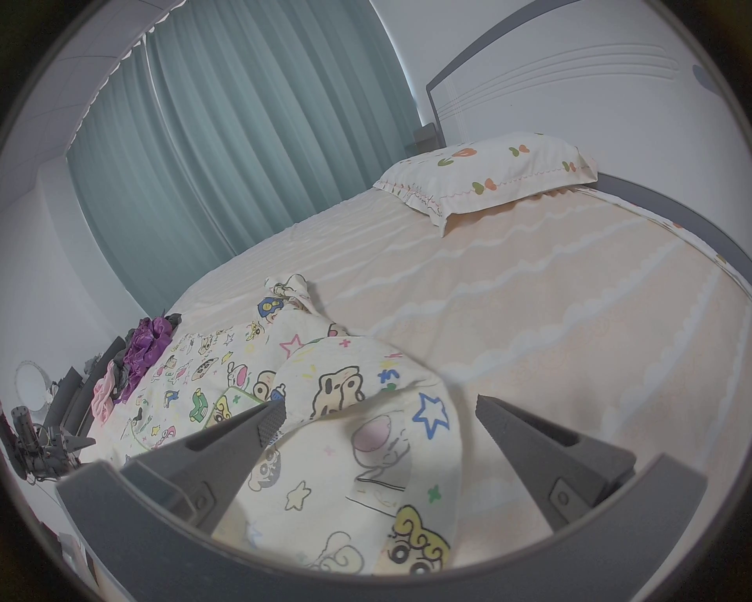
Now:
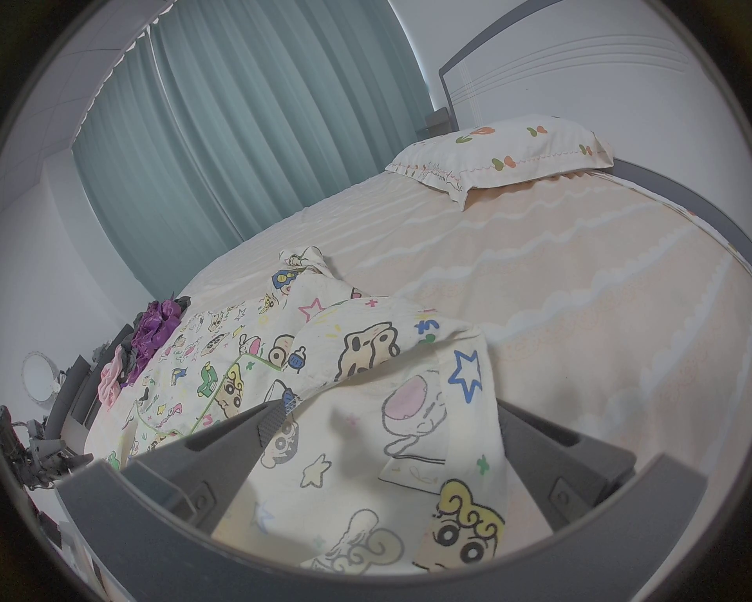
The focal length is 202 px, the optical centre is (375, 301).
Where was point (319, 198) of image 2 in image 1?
[309, 213]
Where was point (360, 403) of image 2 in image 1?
[334, 437]
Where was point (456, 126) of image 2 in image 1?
[443, 141]
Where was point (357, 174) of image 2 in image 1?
[346, 188]
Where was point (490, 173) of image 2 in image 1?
[471, 198]
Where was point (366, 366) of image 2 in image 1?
[336, 408]
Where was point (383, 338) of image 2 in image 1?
[351, 384]
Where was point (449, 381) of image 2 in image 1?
[413, 419]
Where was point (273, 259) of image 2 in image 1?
[261, 281]
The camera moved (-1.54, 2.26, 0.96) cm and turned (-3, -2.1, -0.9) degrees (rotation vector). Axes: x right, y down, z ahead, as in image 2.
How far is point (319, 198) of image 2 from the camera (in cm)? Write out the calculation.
In image 1: (309, 213)
Lens distortion: too large to triangulate
Depth ≈ 129.7 cm
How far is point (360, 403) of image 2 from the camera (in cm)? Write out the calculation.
In image 1: (334, 437)
Lens distortion: too large to triangulate
Depth ≈ 11.2 cm
